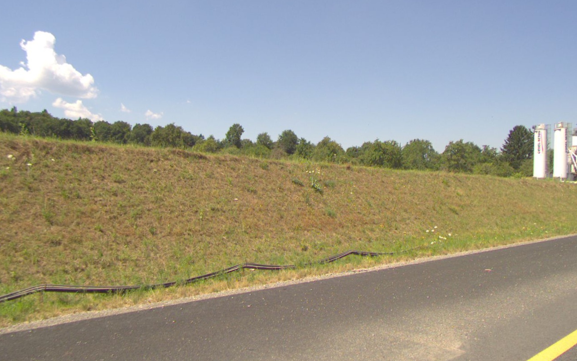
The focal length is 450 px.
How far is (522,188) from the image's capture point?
32.7m

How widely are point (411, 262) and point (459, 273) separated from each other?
1.53 meters

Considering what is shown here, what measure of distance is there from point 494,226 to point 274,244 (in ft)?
46.1

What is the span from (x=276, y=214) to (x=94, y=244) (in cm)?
611

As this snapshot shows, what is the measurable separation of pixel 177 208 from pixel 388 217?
29.3 ft

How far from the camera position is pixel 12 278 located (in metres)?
7.46

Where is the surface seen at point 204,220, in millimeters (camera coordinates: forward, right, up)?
(12050, -2296, -1050)

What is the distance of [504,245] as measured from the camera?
49.1 ft

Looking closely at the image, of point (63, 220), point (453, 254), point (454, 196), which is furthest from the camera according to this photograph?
point (454, 196)

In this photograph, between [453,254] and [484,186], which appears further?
[484,186]

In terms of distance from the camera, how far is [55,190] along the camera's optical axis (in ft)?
34.3

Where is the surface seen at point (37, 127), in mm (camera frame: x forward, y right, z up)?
(12243, -7077, 1439)

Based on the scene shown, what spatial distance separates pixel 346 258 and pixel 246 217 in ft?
10.7

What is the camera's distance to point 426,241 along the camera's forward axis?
16.3 m

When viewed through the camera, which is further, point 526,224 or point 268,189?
point 526,224

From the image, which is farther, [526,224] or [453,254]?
[526,224]

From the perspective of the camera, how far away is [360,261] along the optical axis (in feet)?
37.0

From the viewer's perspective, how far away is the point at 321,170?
1910 centimetres

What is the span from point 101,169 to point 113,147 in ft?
4.21

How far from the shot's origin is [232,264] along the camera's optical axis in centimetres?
1029

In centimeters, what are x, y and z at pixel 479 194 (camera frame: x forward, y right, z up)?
(2651, 1101, -78)

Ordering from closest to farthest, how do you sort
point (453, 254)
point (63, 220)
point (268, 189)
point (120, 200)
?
point (63, 220) → point (120, 200) → point (453, 254) → point (268, 189)

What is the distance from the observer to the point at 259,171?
16.3 m
